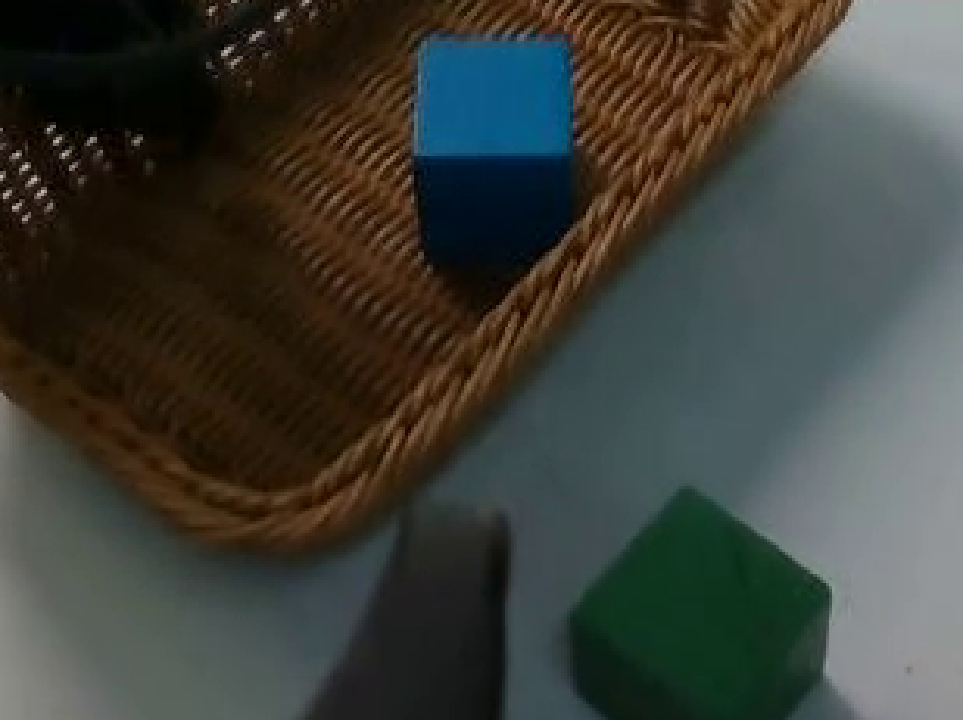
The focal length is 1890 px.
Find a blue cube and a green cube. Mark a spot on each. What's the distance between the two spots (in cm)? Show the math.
Blue cube: at (490, 141), depth ≈ 58.4 cm
Green cube: at (699, 637), depth ≈ 48.8 cm
Difference in the image plane ≈ 13.7 cm
Depth difference = 58.4 - 48.8 = 9.6 cm
Distance = sqrt(difference in the image plane^2 + depth difference^2) = sqrt(13.7^2 + 9.6^2) = 16.7 cm
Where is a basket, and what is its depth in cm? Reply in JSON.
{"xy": [225, 319], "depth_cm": 61.5}
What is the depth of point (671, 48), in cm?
68.9
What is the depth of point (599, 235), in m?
0.56
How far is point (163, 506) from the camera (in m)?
0.50
